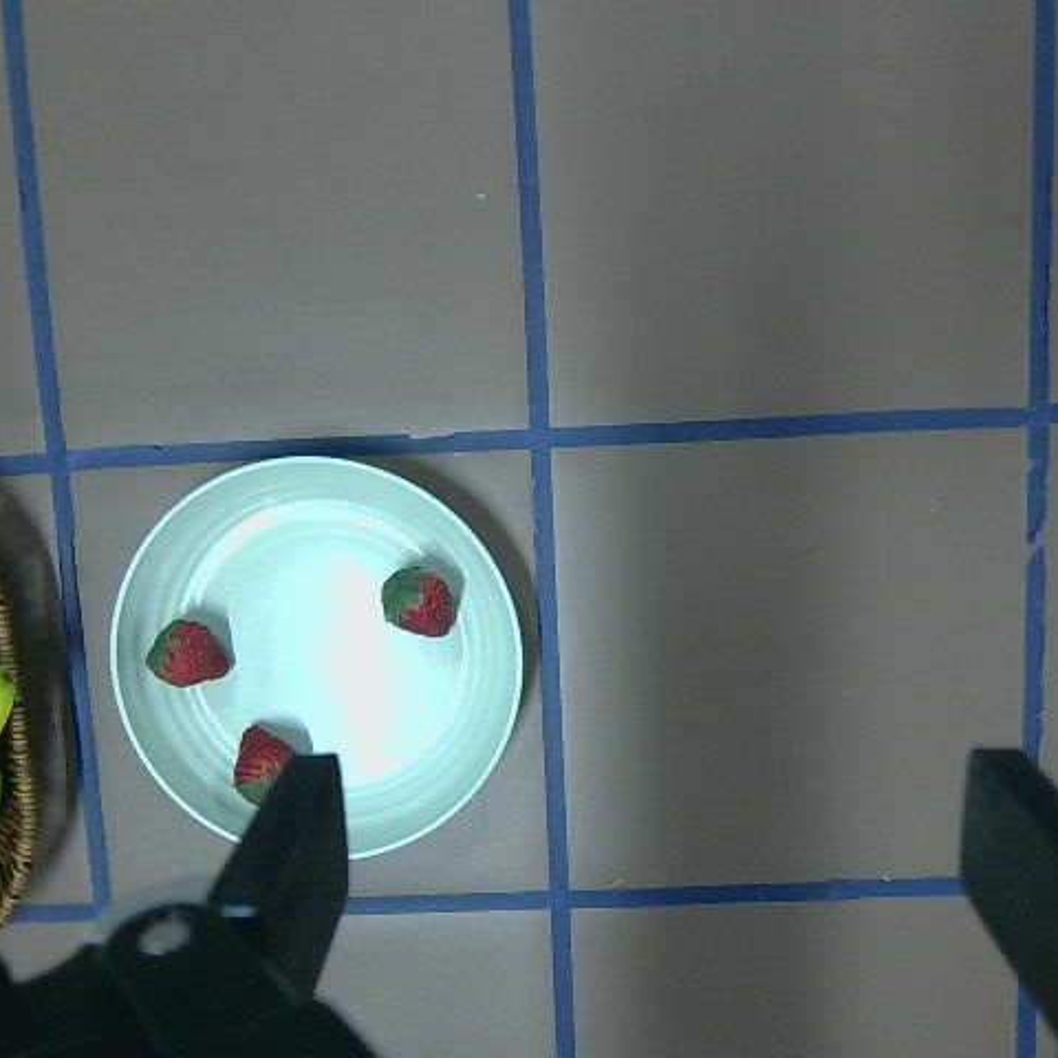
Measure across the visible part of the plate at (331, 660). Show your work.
Real size ≈ 19.9 cm
Opposite edges: (112, 621), (521, 687)
Size in pixels = √((521 − 112)² + (687 − 621)²) = 414 px
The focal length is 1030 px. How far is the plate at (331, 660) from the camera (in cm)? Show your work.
Distance = focal length × real size ÷ size in pixels = 1030 × 19.9 ÷ 414 = 49.5 cm
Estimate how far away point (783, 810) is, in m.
0.523
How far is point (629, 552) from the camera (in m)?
0.508
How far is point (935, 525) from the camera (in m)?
0.502
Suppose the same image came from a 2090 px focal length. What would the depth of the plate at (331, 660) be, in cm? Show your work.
Distance = focal length × real size ÷ size in pixels = 2090 × 19.9 ÷ 414 = 100.5 cm
